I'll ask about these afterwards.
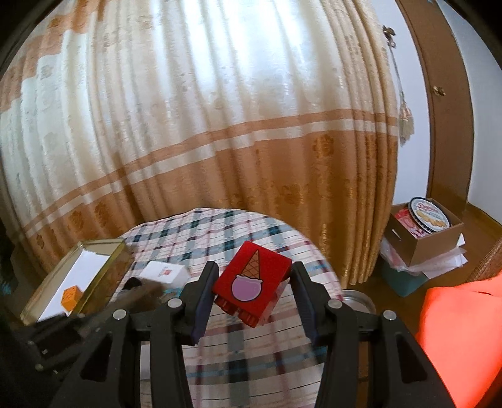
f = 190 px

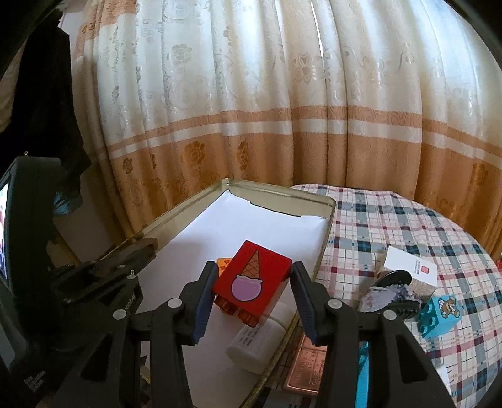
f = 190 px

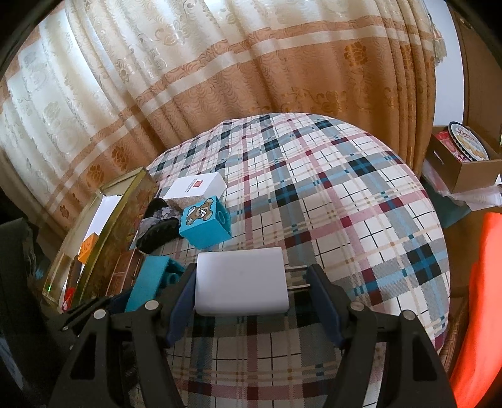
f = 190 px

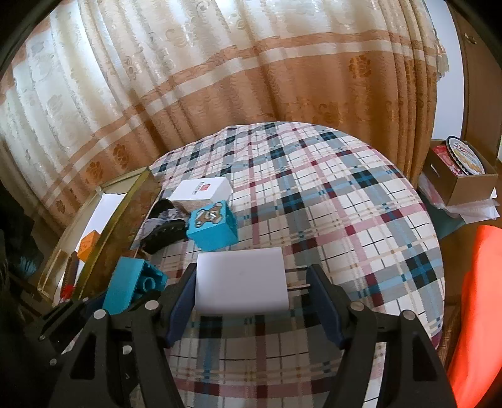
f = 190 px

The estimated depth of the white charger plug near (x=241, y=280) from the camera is ten centimetres.
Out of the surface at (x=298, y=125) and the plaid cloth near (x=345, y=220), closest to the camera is the plaid cloth near (x=345, y=220).
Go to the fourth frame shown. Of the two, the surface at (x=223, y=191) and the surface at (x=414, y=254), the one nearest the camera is the surface at (x=414, y=254).
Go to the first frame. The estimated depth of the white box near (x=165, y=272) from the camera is twenty-six centimetres.
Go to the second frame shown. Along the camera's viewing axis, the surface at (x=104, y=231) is one hundred five centimetres out.
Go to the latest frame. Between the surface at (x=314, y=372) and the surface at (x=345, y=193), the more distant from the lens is the surface at (x=345, y=193).
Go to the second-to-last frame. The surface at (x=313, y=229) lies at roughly fifteen centimetres from the camera.
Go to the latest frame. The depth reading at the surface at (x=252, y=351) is eleven centimetres.
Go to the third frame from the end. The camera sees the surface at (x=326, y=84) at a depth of thirty-four centimetres.
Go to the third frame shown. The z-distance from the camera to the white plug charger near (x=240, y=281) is ten centimetres.
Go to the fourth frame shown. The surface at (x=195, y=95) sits thirty-eight centimetres from the camera.
